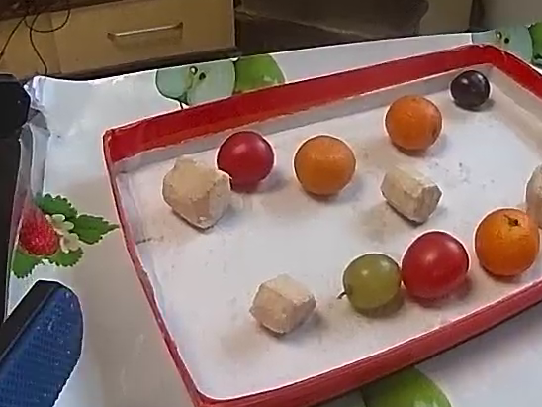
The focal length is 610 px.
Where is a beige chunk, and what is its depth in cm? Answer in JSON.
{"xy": [196, 188], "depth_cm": 31.4}
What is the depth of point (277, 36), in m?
1.29
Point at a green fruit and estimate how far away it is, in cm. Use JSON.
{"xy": [371, 281], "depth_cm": 27.2}
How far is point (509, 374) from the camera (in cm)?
24.9
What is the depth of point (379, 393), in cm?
24.2
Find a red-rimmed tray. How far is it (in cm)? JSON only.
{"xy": [245, 375], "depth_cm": 24.6}
